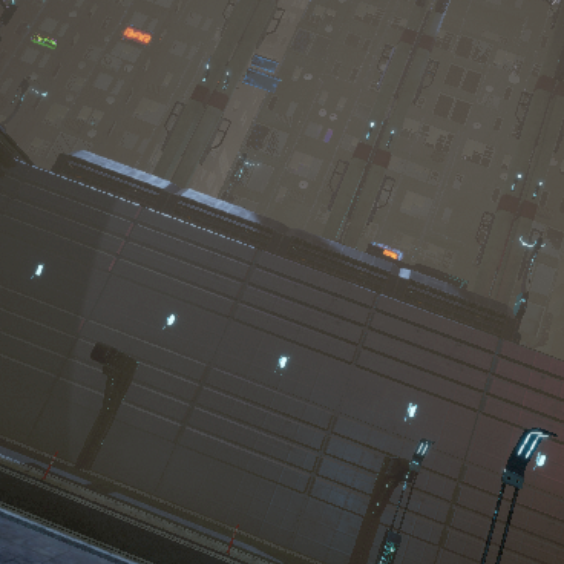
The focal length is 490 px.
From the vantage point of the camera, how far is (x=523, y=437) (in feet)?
28.7

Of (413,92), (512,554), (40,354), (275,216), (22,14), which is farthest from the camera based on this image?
(22,14)

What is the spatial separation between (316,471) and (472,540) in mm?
7137

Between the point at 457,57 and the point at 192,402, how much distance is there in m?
35.1

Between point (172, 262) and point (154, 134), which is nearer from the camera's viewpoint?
point (172, 262)

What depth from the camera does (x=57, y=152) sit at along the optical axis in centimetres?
3726

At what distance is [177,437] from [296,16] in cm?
4836

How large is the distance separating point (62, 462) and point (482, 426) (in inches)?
710

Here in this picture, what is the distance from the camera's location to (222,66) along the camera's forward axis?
108ft

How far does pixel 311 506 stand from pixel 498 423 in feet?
29.8

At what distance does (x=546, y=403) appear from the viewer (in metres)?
20.9

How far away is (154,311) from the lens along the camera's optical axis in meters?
22.9

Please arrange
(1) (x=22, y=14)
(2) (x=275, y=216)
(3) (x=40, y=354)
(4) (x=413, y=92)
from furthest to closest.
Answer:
(1) (x=22, y=14)
(2) (x=275, y=216)
(4) (x=413, y=92)
(3) (x=40, y=354)

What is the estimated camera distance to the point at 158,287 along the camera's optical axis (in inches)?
909

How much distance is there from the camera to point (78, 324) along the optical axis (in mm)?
22546

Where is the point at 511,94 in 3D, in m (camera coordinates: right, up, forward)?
(18.40, 14.75, 40.10)

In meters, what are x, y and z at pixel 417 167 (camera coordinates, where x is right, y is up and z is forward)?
(10.70, 8.71, 39.02)

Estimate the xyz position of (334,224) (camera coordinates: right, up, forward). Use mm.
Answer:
(3145, 3186, 28871)

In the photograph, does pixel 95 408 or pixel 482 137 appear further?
pixel 482 137

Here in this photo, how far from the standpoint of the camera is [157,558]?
476 inches

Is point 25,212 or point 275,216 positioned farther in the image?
point 275,216

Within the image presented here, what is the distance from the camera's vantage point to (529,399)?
21.0 metres

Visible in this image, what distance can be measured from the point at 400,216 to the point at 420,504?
22.3 metres
